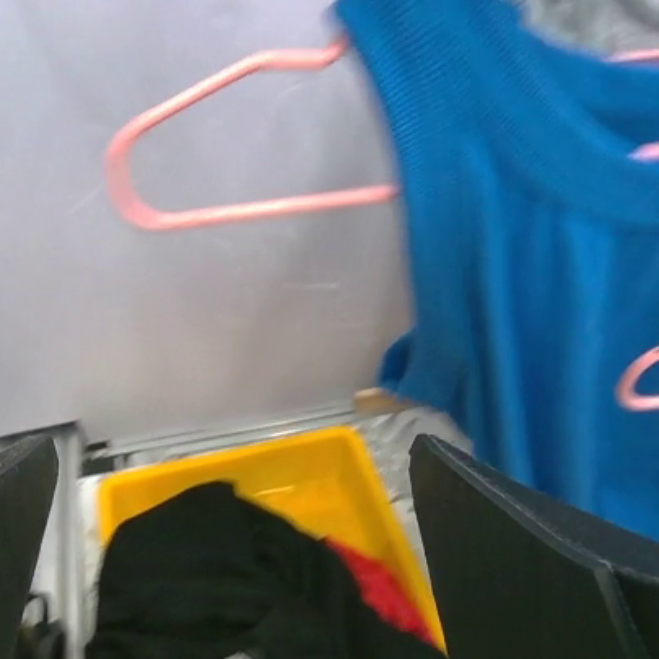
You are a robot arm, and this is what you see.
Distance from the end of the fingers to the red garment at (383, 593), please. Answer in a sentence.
The separation between the fingertips and the red garment measures 40.2 centimetres.

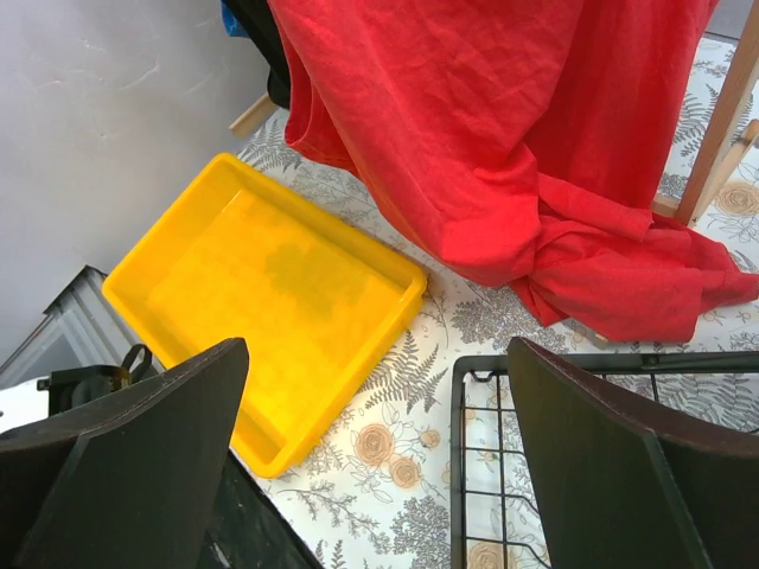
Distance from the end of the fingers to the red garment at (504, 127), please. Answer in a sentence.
The separation between the fingertips and the red garment measures 28.7 centimetres.

